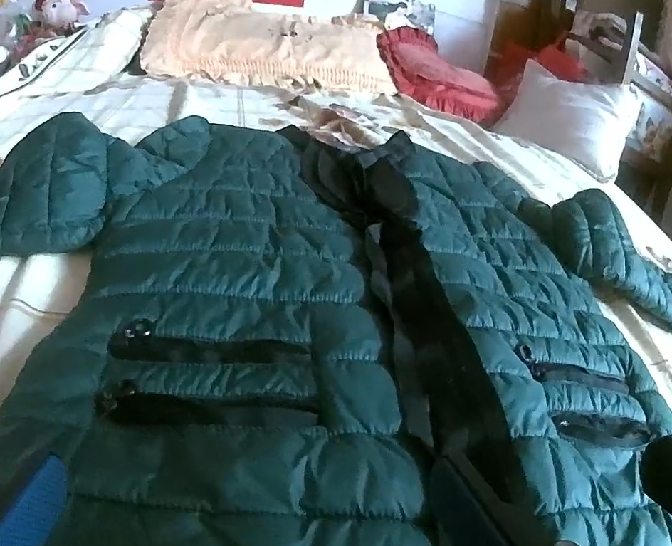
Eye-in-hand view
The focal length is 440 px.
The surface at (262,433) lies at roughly 18.2 centimeters from the camera.
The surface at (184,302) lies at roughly 25.0 centimeters from the camera.
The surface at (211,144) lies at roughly 45.2 centimeters from the camera.
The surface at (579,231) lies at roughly 41.6 centimeters from the camera.
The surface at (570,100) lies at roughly 99.3 centimeters from the camera.
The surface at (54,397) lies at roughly 17.8 centimeters from the camera.
